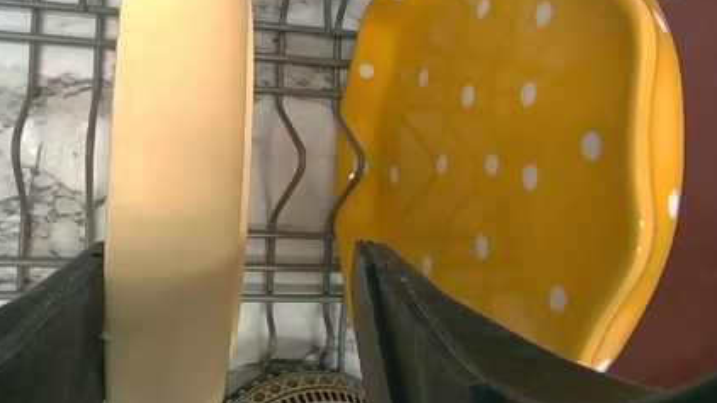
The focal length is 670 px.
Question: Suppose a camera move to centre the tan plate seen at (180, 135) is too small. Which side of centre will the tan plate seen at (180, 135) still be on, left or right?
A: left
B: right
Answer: A

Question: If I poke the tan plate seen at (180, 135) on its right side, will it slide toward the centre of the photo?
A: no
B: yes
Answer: A

